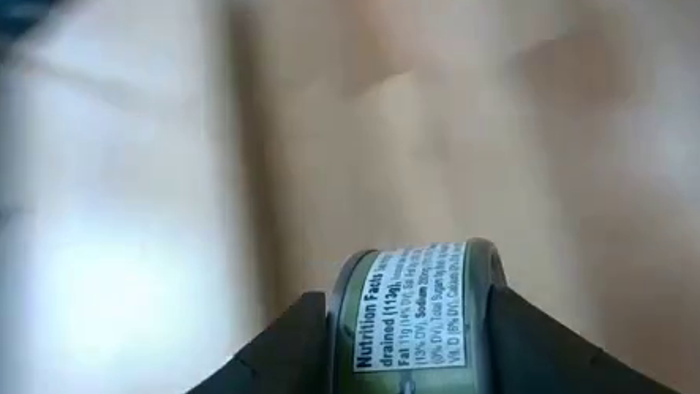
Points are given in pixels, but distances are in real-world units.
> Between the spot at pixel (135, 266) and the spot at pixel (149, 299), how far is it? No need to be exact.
2 centimeters
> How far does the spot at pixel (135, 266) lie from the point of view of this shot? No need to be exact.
26 centimeters
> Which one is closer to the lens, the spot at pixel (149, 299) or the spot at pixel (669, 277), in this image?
The spot at pixel (669, 277)
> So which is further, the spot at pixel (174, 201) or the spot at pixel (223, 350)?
The spot at pixel (174, 201)
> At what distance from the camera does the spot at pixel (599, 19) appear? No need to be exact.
20 centimeters
